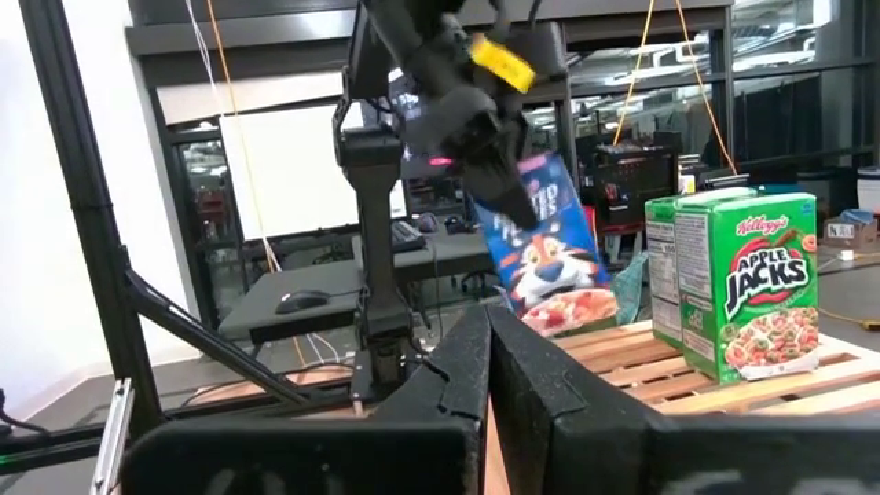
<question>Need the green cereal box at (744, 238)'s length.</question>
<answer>Around 125 mm</answer>
